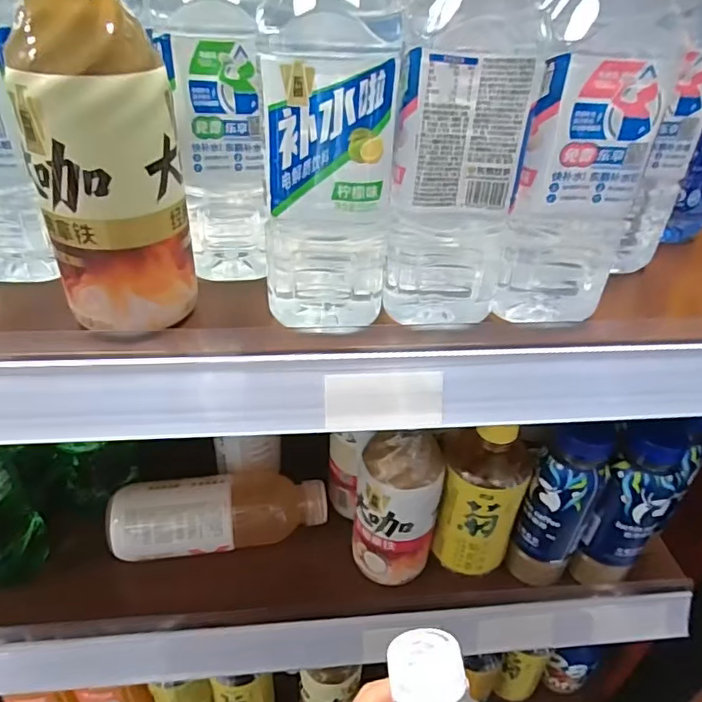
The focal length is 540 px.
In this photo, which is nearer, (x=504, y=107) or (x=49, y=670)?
(x=504, y=107)

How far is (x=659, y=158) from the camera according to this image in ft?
1.082

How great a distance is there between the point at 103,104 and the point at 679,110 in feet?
1.012

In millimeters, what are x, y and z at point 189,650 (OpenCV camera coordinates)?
(-304, 565, 1005)

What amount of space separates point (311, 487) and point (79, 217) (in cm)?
32.7

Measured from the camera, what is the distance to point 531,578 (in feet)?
1.567

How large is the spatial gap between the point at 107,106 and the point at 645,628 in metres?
0.578

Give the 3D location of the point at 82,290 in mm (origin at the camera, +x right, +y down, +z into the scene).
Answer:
(-135, -30, 269)

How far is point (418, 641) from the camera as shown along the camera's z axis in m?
0.219

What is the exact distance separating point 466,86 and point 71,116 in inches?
6.52

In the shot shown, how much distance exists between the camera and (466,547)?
448 millimetres

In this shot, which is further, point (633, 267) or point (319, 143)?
point (633, 267)

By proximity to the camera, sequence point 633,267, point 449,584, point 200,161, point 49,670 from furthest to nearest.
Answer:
point 49,670 > point 449,584 > point 633,267 > point 200,161

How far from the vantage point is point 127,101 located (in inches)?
8.90

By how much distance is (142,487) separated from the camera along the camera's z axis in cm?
46.7

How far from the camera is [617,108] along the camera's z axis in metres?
0.246

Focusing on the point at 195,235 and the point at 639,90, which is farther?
the point at 195,235

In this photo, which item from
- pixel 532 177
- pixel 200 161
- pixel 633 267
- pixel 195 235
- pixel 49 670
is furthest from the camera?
pixel 49 670

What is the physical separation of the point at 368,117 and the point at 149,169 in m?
0.102

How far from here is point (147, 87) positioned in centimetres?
23.0

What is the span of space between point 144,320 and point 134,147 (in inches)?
3.28

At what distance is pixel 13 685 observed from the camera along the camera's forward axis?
81.7cm

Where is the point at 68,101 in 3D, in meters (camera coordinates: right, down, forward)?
(-0.113, -0.100, 0.216)
